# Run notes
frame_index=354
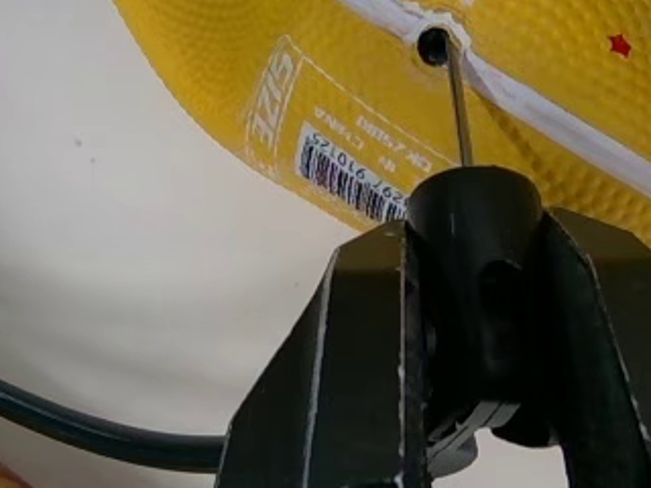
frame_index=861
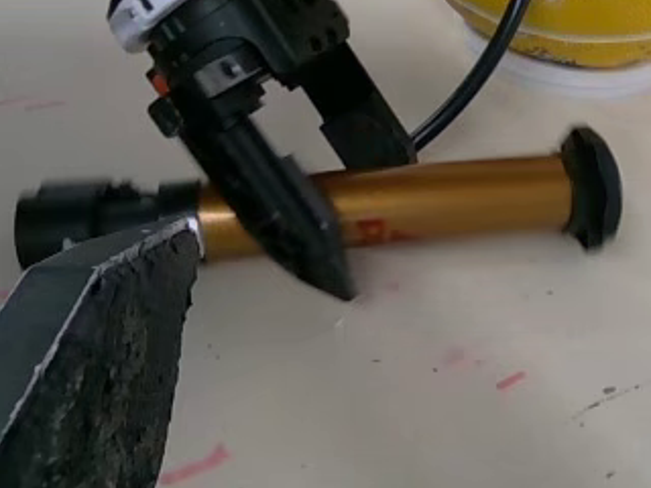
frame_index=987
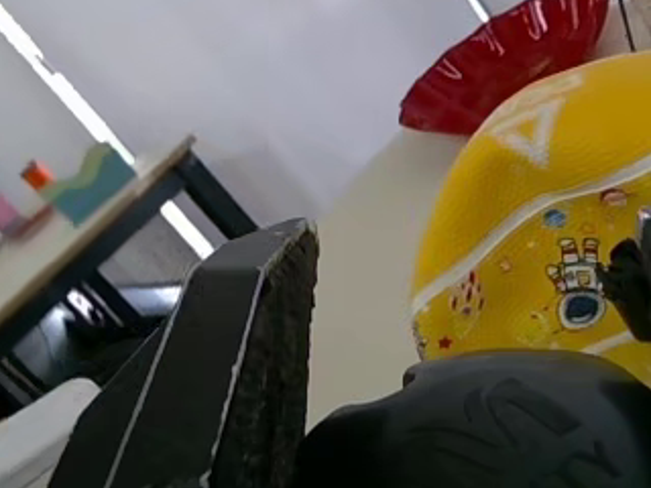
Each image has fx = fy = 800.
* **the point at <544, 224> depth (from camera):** 26.0 cm
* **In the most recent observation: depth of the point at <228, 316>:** 7.1 cm
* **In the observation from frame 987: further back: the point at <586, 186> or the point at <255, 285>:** the point at <586, 186>
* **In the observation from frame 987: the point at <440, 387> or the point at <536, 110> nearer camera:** the point at <440, 387>
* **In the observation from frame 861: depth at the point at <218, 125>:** 25.0 cm
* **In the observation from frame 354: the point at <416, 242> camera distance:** 9.8 cm
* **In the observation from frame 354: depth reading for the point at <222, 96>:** 14.4 cm
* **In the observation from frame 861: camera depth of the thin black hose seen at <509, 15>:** 30.9 cm
